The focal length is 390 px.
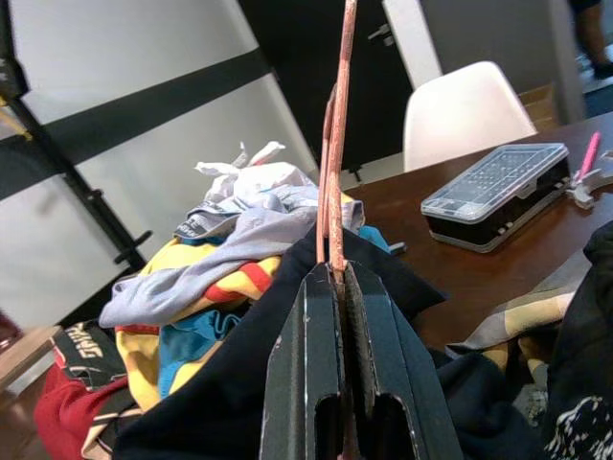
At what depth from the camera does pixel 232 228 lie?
1.273 ft

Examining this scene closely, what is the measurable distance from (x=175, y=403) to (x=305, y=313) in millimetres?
142

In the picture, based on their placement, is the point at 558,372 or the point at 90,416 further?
the point at 90,416

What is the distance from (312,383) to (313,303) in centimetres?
2.0

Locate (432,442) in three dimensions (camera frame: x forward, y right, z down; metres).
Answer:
(0.063, 0.020, 0.035)

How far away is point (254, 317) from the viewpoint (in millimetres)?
209

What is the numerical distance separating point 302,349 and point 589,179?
0.447 metres

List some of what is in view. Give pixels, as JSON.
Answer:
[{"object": "clear plastic case", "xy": [498, 193]}]

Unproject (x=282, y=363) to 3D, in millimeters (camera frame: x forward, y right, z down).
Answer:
(75, -5, 27)

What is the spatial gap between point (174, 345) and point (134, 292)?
0.061m

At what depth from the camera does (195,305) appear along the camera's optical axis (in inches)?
11.51

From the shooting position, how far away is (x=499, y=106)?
0.930 meters

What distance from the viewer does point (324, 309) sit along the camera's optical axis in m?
0.082

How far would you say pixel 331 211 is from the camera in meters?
0.138

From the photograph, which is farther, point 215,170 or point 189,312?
point 215,170

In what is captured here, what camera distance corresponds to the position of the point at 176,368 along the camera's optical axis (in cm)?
28.5

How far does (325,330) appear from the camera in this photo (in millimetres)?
77

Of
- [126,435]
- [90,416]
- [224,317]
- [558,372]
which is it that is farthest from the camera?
[90,416]
